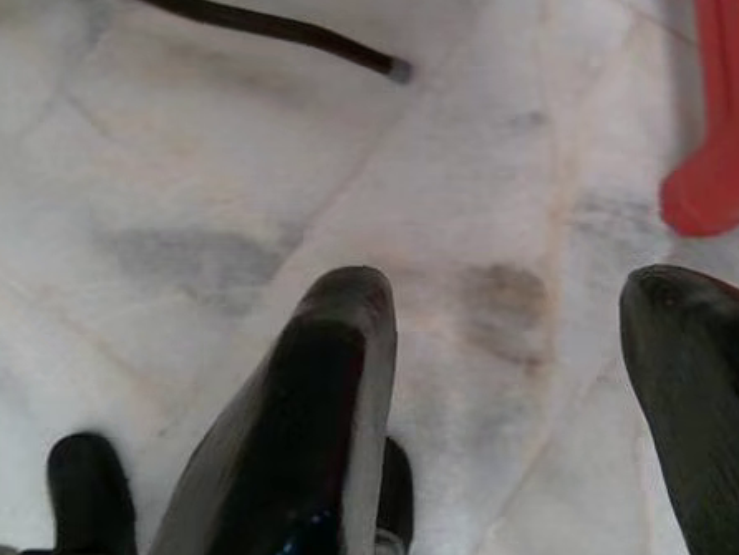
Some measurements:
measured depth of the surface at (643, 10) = 0.723 m
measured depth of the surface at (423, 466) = 0.667 m
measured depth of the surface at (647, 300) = 0.091 m
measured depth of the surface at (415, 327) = 0.687 m
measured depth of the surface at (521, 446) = 0.661 m
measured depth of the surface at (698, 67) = 0.708 m
